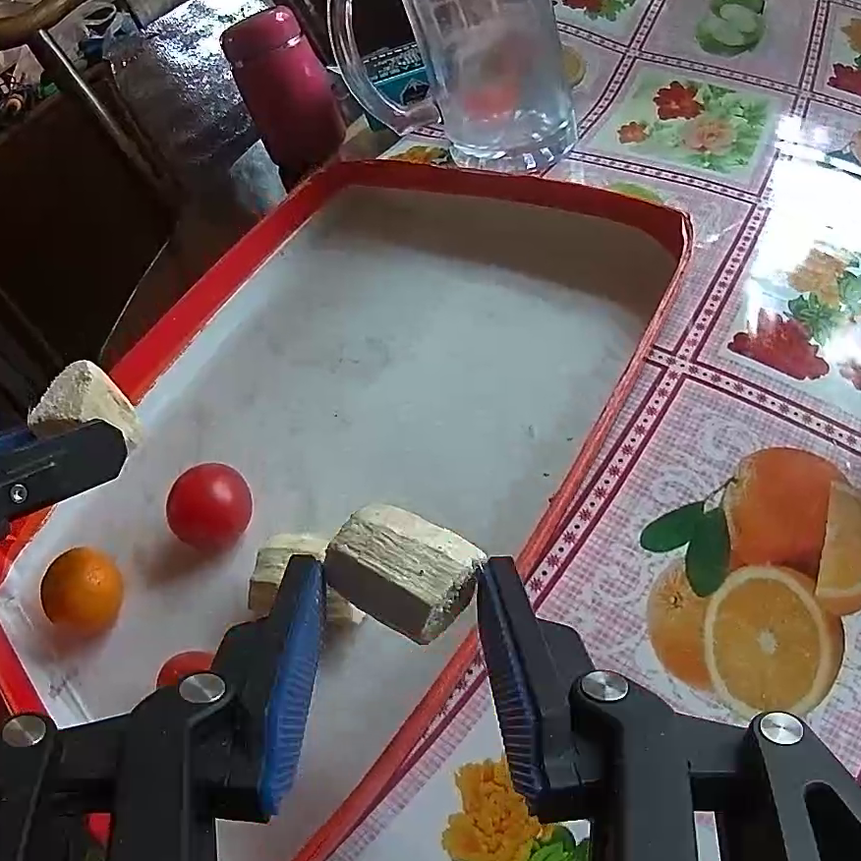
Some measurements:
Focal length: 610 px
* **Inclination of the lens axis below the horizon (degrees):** 52
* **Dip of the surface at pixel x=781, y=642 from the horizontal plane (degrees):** 1
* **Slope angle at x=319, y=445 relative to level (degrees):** 1
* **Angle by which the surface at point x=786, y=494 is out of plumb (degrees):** 90
